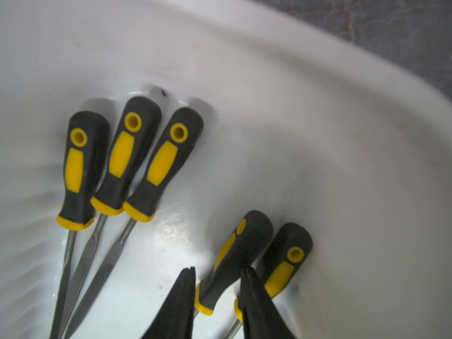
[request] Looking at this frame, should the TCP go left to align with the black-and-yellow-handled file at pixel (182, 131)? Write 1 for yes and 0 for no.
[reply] 1
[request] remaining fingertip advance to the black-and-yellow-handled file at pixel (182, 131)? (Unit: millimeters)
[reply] about 29 mm
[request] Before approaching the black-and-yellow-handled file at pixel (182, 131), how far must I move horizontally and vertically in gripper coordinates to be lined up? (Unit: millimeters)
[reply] left: 18 mm, up: 62 mm
